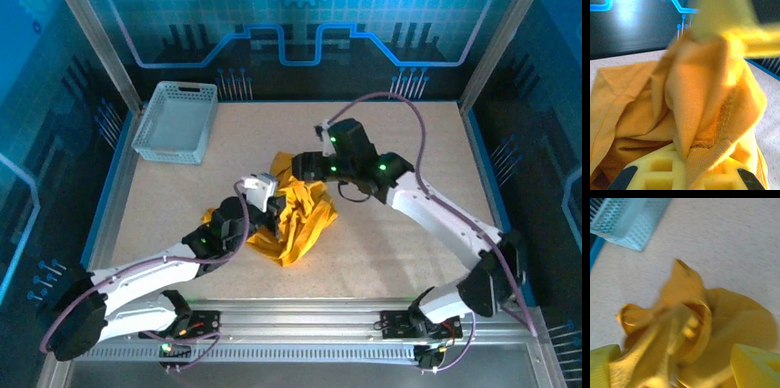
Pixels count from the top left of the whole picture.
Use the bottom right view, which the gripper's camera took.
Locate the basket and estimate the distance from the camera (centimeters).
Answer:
(625, 222), 56.1 centimeters

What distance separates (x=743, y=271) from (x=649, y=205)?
318 millimetres

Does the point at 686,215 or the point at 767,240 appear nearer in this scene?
the point at 767,240

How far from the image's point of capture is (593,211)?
1.955 feet

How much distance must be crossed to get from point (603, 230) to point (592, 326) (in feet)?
1.11

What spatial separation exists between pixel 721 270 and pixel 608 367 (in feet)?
1.06

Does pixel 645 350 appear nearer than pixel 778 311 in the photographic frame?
Yes

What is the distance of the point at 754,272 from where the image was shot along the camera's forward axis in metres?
0.33

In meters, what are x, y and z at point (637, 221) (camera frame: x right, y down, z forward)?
(-0.133, -0.198, 0.420)

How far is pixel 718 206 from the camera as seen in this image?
0.42 m

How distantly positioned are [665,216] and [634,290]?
0.25 m

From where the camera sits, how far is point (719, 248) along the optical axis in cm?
37.9

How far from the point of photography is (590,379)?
0.193ft

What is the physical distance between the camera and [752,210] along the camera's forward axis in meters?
0.38

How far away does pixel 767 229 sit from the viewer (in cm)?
34.8

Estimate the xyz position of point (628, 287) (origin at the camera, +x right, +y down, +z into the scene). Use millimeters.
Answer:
(-170, -17, 458)

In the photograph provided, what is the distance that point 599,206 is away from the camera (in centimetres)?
61.1

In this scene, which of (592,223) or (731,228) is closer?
(731,228)
